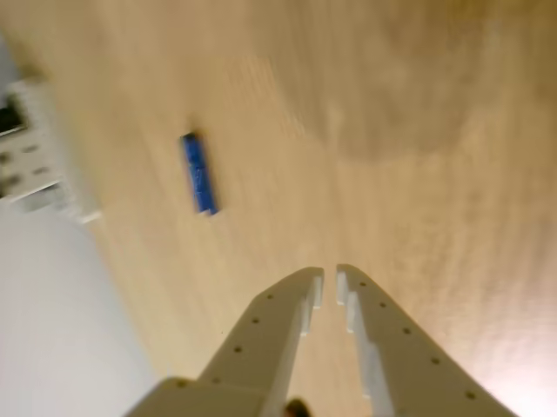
point <247, 122> camera range ... 17.8 centimetres.
point <477, 91> depth value ... 10.9 centimetres.
depth offset point <345, 233> relative to point <406, 140> ... 3.7 centimetres.
distance camera to point <343, 65> ... 13.6 centimetres.
distance camera to point <350, 95> ... 14.0 centimetres.
